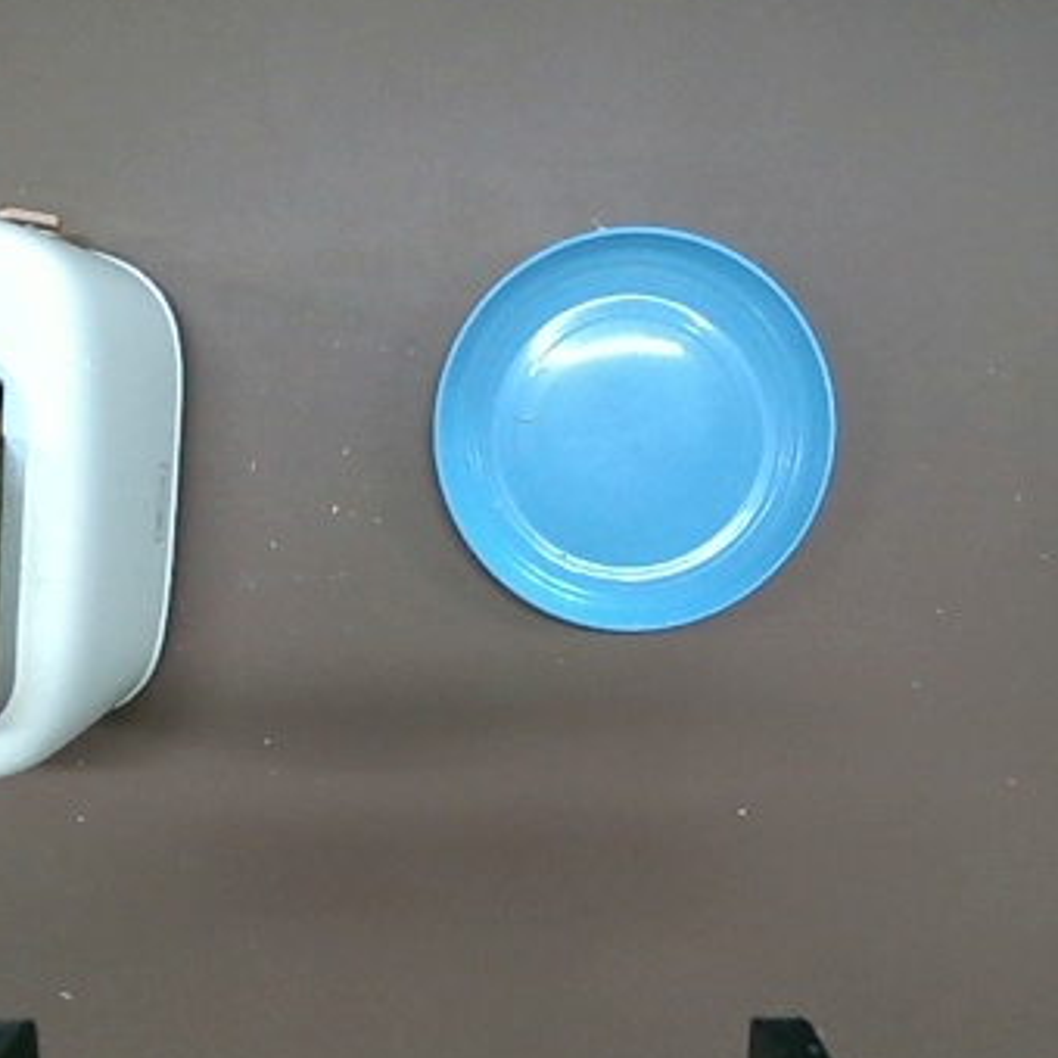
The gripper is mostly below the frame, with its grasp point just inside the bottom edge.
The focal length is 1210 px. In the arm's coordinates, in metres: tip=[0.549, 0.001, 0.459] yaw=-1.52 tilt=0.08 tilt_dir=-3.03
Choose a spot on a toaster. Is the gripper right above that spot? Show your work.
Toaster: pixel (91, 452)
Where the gripper would land: (450, 560)
Gap right in the picture ≈ -0.136 m
Gap up in the picture ≈ 0.067 m
Picture right, in the arm's axes = (cos(yaw), sin(yaw)) = (cos(-1.52), sin(-1.52)) = (0.051, -0.999)
Picture up, in the arm's axes = (-sin(yaw), cos(yaw)) = (0.999, 0.051)
Move = gap right × picture right + gap up × picture up = -0.136 × (0.051, -0.999) + 0.067 × (0.999, 0.051) = (0.060, 0.139) m
Target = tip + move = (0.549, 0.001) + (0.060, 0.139) = (0.609, 0.140) m
Distance to move = √(0.060² + 0.139²) = 0.151 m
Lined up (within 0.02 m)? 0.151 ≥ 0.02, so no
